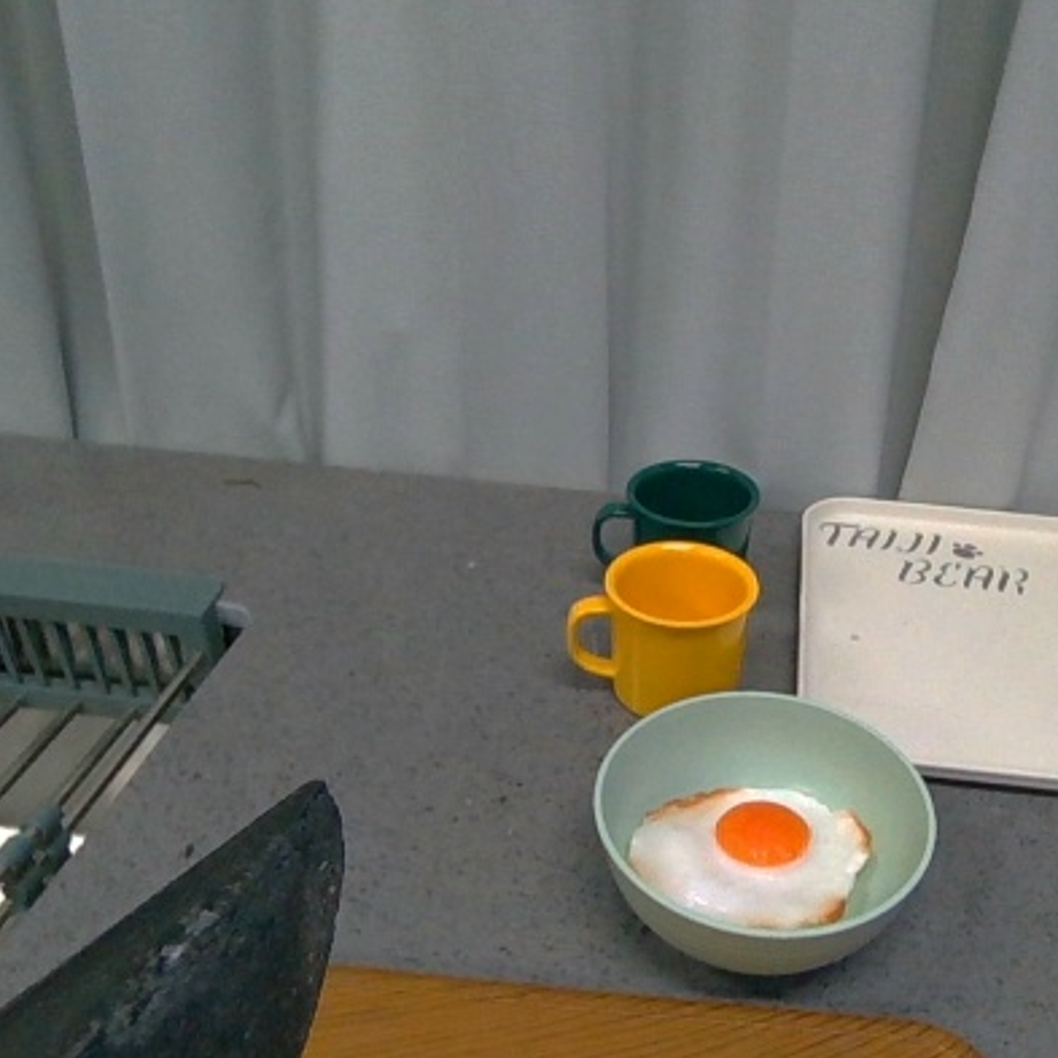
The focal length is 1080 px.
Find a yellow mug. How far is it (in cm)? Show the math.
Location: (679, 596)
Edge pixels: (573, 607), (744, 645)
Apparent size = sqrt((744 - 573)**2 + (645 - 607)**2) = 175 px
Physical size ~ 8.7 cm
Distance = focal length * physical size / apparent size = 1080 * 8.7 / 175 = 53.7 cm
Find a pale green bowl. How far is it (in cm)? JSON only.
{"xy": [728, 738], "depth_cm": 48.3}
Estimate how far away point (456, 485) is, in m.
0.769
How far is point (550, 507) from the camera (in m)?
0.748
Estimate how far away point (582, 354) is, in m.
0.710
